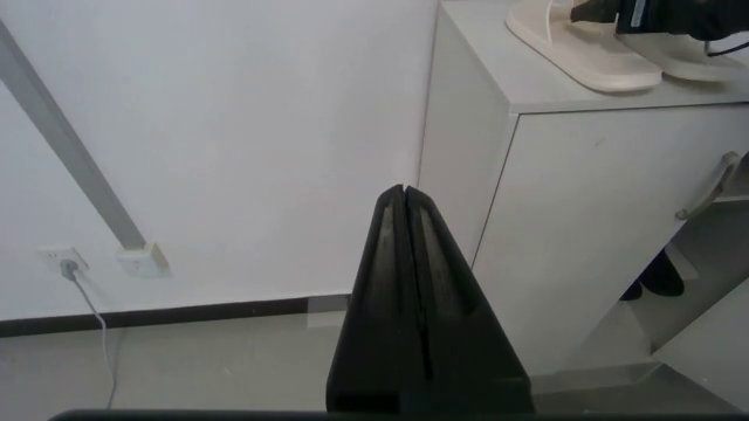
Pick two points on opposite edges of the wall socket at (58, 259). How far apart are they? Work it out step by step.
Physical size ≈ 7.6 cm
Edge pixels: (43, 260), (81, 258)
Size in the image = √((81 − 43)² + (260 − 258)²) = 38 px
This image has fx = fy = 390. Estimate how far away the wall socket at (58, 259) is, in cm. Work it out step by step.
Distance = focal length × physical size ÷ size in the image = 390 × 7.6 ÷ 38 = 78.0 cm
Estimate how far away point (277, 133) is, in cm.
62.1
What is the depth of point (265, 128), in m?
0.612
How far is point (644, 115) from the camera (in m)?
0.310
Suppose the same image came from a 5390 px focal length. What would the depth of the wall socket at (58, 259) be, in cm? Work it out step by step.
Distance = focal length × physical size ÷ size in the image = 5390 × 7.6 ÷ 38 = 1078.0 cm
